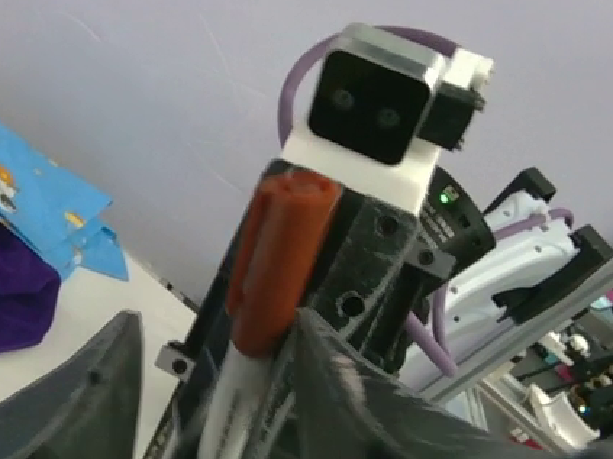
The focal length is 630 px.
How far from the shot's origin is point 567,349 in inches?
54.22

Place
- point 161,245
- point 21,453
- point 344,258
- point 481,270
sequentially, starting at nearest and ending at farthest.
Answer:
point 21,453 → point 344,258 → point 481,270 → point 161,245

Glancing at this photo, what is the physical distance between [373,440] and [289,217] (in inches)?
1.96

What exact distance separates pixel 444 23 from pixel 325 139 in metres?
0.512

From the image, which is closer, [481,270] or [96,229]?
[481,270]

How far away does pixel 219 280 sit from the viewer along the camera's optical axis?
9.43 inches

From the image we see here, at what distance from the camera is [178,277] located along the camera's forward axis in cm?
85.9

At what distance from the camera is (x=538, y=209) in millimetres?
506

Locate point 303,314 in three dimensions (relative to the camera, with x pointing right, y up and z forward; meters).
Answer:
(-0.001, -0.018, 0.133)

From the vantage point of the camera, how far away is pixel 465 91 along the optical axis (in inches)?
9.60

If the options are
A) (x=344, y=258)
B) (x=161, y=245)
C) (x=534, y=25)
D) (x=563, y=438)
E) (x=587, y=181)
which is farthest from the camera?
(x=563, y=438)

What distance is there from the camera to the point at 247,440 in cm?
15.0

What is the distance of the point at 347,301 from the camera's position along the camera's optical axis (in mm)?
212

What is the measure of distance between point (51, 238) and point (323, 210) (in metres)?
0.597

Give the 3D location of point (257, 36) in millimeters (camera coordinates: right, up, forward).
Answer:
(-60, 223, 729)

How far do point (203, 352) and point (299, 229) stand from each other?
0.130 m

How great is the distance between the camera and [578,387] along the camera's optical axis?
143.9 cm

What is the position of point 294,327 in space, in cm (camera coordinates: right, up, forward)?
(-0.3, -2.1, 13.3)

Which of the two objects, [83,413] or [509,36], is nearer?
[83,413]

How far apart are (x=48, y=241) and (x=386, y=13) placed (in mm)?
445

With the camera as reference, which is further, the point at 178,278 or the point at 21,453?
the point at 178,278

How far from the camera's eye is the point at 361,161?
25.4 centimetres

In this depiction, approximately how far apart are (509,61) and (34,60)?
56.4 centimetres
